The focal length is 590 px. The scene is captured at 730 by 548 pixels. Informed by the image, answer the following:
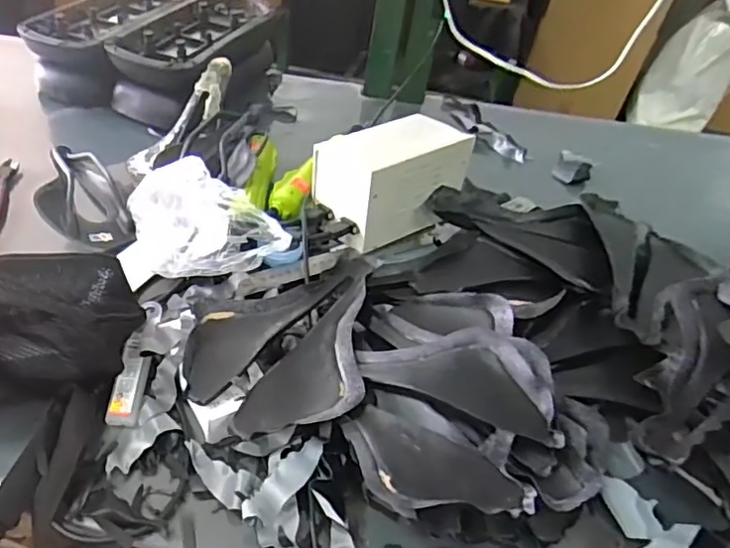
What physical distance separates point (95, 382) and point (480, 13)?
8.051 feet

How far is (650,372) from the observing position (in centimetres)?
57.5

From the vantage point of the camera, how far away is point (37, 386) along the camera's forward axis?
44.0cm

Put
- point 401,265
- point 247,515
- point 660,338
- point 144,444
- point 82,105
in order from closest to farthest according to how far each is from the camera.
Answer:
point 247,515
point 144,444
point 660,338
point 401,265
point 82,105

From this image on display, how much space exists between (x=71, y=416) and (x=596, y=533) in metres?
0.413

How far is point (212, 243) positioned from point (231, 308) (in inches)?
2.75

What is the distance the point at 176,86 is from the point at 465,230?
430 mm

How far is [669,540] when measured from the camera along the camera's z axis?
0.470m

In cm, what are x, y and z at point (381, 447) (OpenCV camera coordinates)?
(1.0, 13.2, 44.2)

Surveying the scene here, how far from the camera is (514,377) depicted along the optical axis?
1.578 feet

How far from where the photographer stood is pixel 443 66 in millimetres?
2685

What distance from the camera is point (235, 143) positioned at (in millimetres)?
763

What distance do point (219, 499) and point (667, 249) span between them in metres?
0.573

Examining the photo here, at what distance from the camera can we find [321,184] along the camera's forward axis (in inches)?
26.68

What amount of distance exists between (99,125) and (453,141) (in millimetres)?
533

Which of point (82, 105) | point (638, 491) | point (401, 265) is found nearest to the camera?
point (638, 491)

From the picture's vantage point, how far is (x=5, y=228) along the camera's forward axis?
65.4 centimetres

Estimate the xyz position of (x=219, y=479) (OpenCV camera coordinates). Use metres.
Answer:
(-0.114, 0.161, 0.433)

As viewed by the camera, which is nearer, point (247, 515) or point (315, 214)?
point (247, 515)

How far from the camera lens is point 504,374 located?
1.585 feet

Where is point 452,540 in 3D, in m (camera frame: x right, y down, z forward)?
(0.062, 0.196, 0.430)

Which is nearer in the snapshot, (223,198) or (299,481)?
(299,481)
